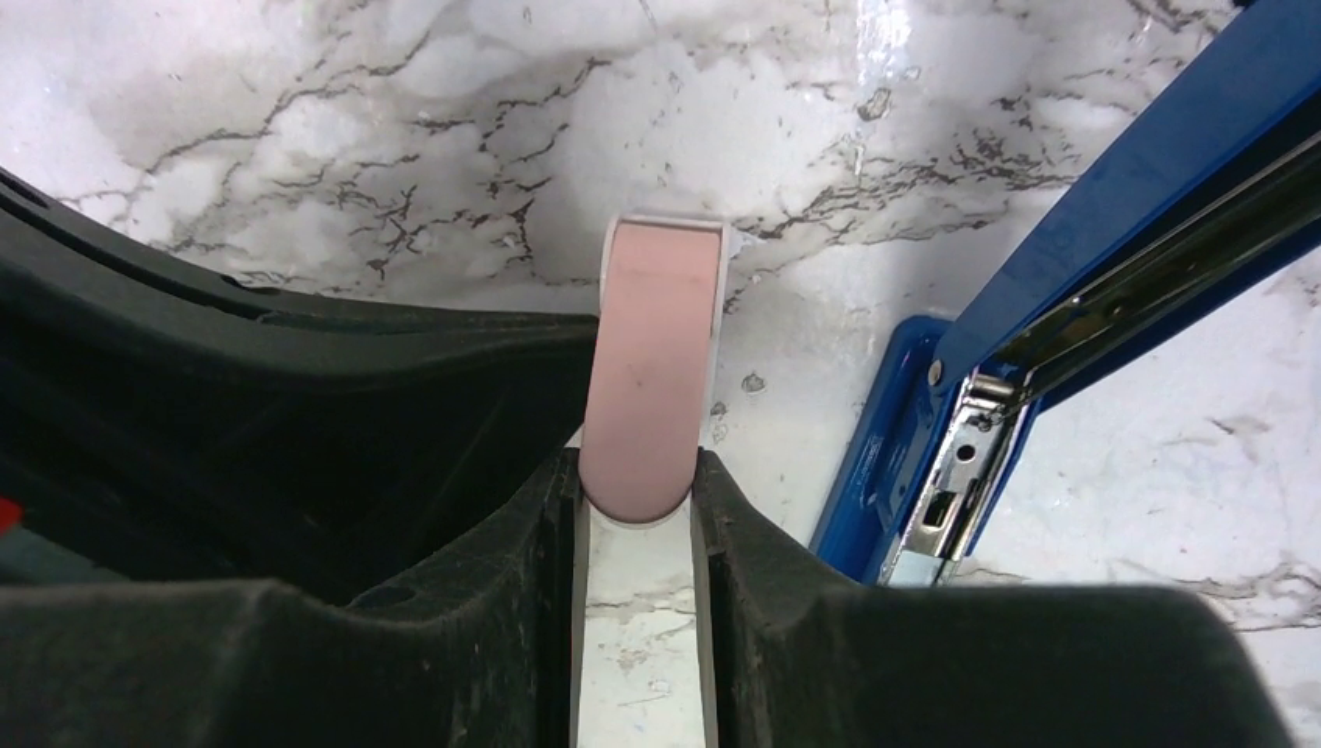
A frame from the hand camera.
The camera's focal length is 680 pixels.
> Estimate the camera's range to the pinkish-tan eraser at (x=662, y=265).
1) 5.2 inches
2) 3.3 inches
1) 5.2 inches
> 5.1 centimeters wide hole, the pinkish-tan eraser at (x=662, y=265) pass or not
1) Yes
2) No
1) Yes
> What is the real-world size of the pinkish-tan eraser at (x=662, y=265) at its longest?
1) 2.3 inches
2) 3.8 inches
1) 2.3 inches
